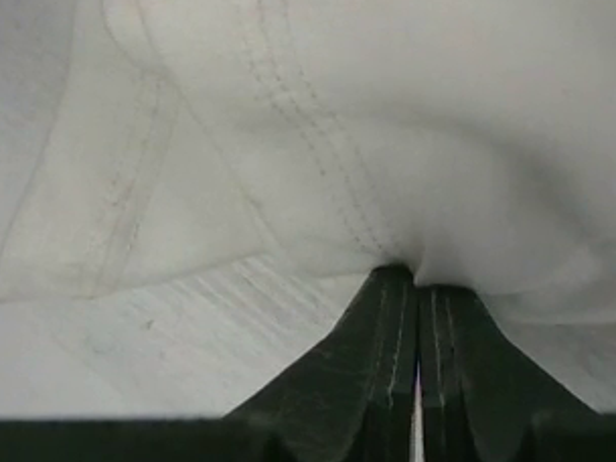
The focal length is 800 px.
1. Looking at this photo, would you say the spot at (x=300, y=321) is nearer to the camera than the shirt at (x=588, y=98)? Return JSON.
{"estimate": false}
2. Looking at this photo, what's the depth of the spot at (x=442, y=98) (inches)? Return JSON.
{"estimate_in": 4.8}
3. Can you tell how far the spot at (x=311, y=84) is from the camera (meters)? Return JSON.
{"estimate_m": 0.124}
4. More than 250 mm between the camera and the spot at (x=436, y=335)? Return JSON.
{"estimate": false}
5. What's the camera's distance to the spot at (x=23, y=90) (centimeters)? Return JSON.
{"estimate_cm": 16.3}
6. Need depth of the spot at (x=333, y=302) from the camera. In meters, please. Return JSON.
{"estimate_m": 0.162}
